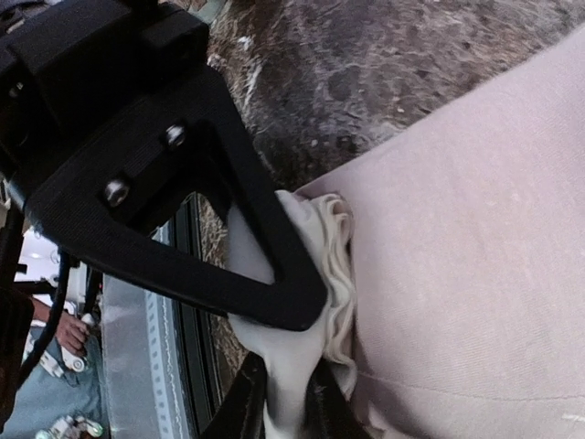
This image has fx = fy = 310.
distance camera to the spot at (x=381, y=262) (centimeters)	9
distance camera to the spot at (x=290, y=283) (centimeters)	8
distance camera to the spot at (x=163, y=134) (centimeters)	8
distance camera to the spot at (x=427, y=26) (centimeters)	8
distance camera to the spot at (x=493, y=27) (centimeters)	6
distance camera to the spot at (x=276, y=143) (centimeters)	14
